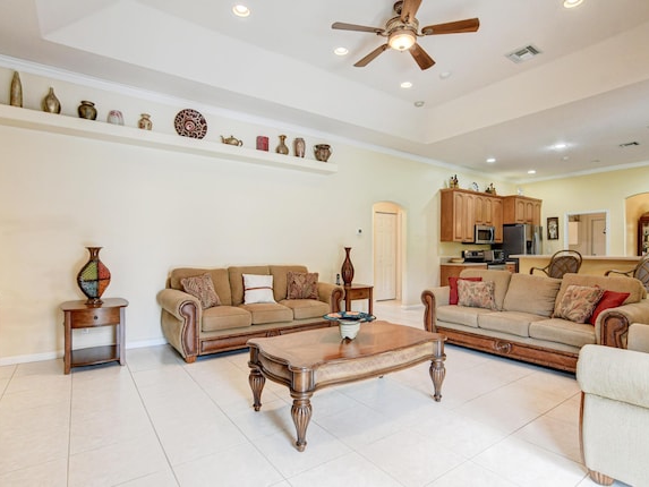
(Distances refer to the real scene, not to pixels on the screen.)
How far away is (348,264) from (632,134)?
4925 mm

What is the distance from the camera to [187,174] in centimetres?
468

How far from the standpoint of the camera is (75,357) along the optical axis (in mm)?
3702

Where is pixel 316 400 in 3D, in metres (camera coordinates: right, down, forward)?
(-0.06, 1.24, 2.87)

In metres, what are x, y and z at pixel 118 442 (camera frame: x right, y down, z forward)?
(-1.28, 1.23, 2.30)

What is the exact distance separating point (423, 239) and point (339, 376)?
5486 millimetres

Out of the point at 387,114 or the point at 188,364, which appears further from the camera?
the point at 387,114

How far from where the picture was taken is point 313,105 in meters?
4.92

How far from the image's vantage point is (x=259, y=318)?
4182mm

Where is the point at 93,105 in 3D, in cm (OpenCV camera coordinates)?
(-247, -147, 398)

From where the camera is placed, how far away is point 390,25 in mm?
3204

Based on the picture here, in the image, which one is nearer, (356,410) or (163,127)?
(356,410)

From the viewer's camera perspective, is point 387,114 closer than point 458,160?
Yes

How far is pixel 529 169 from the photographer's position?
8207 mm

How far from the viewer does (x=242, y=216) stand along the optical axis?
16.7ft

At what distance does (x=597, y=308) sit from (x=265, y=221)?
4.07 meters

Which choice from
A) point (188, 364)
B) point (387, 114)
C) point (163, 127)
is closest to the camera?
point (188, 364)

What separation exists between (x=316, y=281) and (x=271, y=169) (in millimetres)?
1764

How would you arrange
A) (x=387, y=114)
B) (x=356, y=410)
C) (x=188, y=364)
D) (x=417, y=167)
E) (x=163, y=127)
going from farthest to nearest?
1. (x=417, y=167)
2. (x=387, y=114)
3. (x=163, y=127)
4. (x=188, y=364)
5. (x=356, y=410)

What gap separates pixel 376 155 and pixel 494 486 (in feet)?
18.0

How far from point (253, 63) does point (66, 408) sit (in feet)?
12.8

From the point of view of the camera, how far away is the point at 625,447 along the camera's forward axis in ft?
5.59

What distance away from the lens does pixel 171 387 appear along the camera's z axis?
317cm
